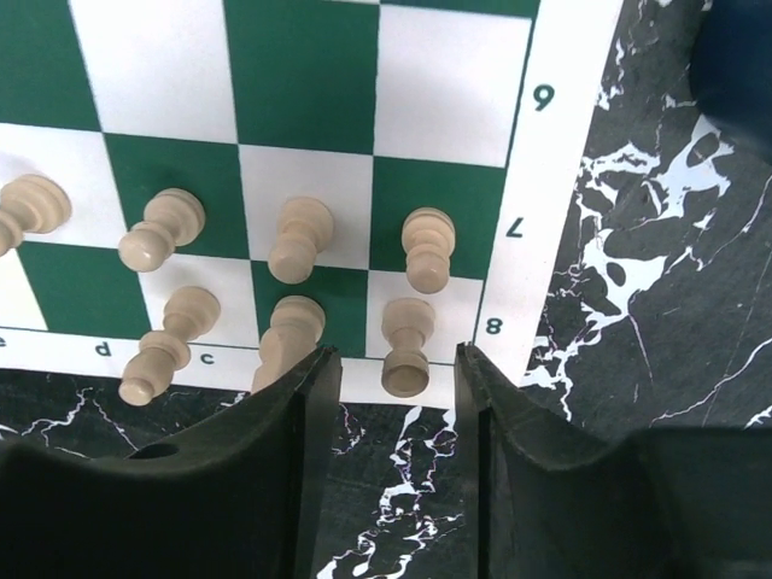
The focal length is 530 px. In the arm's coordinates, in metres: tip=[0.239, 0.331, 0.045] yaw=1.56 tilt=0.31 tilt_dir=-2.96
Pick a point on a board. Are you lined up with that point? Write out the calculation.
Board: pixel (384, 107)
Spot straight below the gripper: (394, 356)
Gap right in the image ≈ -0.003 m
Gap up in the image ≈ 0.063 m
Image right, in the arm's axes = (cos(yaw), sin(yaw)) = (cos(1.56), sin(1.56)) = (0.011, 1.000)
Image up, in the arm's axes = (-sin(yaw), cos(yaw)) = (-1.000, 0.011)
Move = gap right × image right + gap up × image up = -0.003 × (0.011, 1.000) + 0.063 × (-1.000, 0.011) = (-0.063, -0.002) m
Goal = tip + move = (0.239, 0.331) + (-0.063, -0.002) = (0.176, 0.329) m
Distance to move = √((-0.063)² + (-0.002)²) = 0.063 m
Lined up (within 0.02 m)? 0.063 ≥ 0.02, so no
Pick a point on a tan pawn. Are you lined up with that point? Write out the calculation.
Tan pawn: pixel (192, 306)
Spot straight below the gripper: (394, 356)
Gap right in the image ≈ -0.065 m
Gap up in the image ≈ 0.003 m
Image right, in the arm's axes = (cos(yaw), sin(yaw)) = (cos(1.56), sin(1.56)) = (0.011, 1.000)
Image up, in the arm's axes = (-sin(yaw), cos(yaw)) = (-1.000, 0.011)
Move = gap right × image right + gap up × image up = -0.065 × (0.011, 1.000) + 0.003 × (-1.000, 0.011) = (-0.004, -0.065) m
Goal = tip + move = (0.239, 0.331) + (-0.004, -0.065) = (0.235, 0.266) m
Distance to move = √((-0.004)² + (-0.065)²) = 0.065 m
Lined up (within 0.02 m)? 0.065 ≥ 0.02, so no
